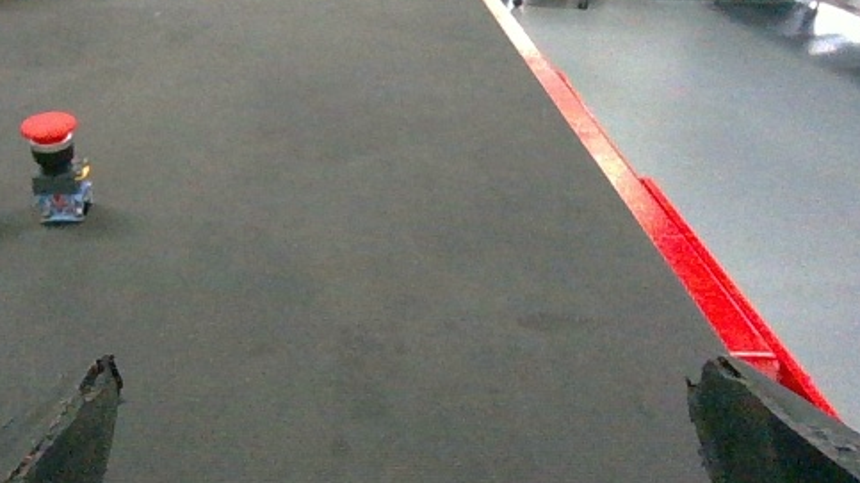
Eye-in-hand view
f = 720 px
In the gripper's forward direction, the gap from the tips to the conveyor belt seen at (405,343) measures twenty-six centimetres.
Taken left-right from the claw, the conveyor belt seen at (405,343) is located three centimetres to the right.
